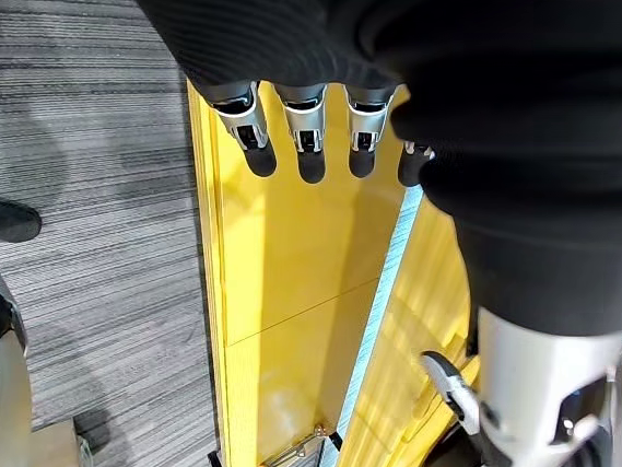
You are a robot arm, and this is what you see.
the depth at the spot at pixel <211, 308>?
About 66.4 centimeters
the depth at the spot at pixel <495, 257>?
About 6.5 centimeters
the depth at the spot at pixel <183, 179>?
About 71.8 centimeters
